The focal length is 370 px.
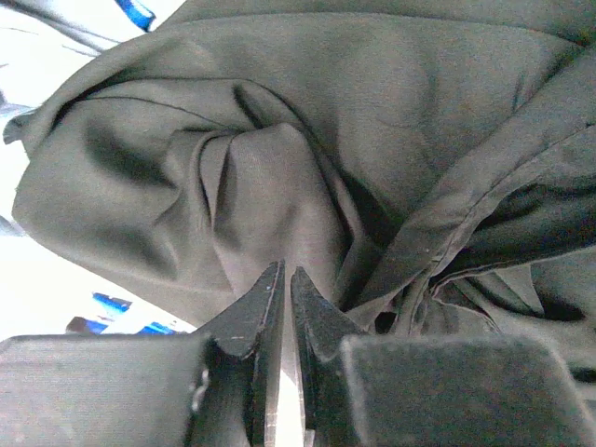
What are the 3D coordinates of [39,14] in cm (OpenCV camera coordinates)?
(-13.9, -11.7, 20.0)

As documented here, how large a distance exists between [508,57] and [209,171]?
12.8cm

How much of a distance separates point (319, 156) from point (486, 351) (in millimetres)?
142

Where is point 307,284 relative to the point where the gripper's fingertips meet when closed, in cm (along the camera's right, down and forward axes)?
(0.7, 0.0, -3.3)

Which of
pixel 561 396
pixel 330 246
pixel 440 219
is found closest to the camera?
pixel 561 396

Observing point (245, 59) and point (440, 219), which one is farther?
point (245, 59)

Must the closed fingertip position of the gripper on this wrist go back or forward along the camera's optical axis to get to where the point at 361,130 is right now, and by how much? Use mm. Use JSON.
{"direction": "forward", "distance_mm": 20}

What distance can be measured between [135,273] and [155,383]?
6.46 inches

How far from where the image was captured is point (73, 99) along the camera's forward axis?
0.569 feet

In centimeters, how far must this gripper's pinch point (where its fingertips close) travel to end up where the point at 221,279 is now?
4.2

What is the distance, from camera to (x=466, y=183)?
13.6 cm

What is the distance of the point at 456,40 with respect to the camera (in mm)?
145

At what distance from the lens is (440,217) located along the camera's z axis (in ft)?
0.468

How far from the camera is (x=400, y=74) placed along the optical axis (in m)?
0.153

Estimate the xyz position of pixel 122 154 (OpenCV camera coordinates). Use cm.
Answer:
(-8.4, -3.6, 18.1)

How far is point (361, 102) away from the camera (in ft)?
0.539

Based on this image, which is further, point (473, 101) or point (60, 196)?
point (60, 196)

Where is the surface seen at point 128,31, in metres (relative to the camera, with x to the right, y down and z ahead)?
(-0.096, -0.115, 0.213)

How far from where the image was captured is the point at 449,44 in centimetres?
14.6

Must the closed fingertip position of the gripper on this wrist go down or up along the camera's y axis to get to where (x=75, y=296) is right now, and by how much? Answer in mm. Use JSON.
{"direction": "down", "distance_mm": 83}

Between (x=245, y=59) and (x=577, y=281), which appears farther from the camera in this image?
(x=577, y=281)

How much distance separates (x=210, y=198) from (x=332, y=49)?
0.083 meters

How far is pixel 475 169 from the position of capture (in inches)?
5.25

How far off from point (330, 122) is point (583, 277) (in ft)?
0.496

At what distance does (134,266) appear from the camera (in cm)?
18.0

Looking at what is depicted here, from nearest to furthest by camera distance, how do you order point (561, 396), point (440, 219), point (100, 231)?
1. point (561, 396)
2. point (440, 219)
3. point (100, 231)

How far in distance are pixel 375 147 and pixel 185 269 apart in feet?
0.349
